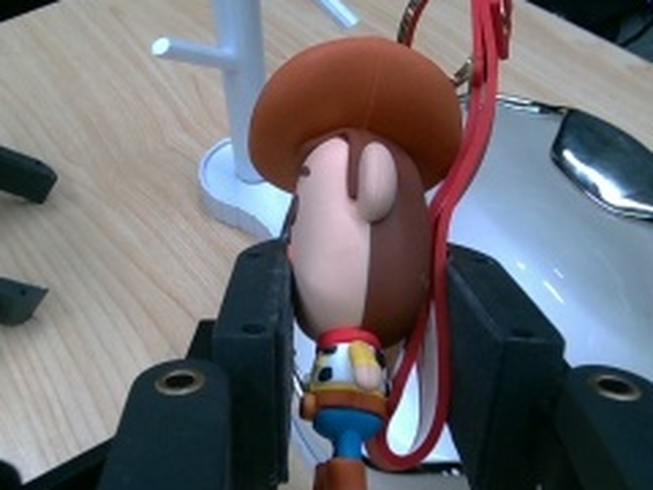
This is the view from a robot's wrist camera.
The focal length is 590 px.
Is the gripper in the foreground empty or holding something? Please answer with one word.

Holding

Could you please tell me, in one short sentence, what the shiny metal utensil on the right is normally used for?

It is normally used for eating or serving food.

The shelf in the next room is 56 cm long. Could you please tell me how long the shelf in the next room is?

56 cm

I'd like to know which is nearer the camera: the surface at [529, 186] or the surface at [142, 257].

the surface at [529, 186]

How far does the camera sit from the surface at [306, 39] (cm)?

41.4 cm

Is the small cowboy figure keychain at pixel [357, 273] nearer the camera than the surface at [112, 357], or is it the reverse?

the small cowboy figure keychain at pixel [357, 273]

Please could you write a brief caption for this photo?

Robot gripper holding a cowboy figure keychain

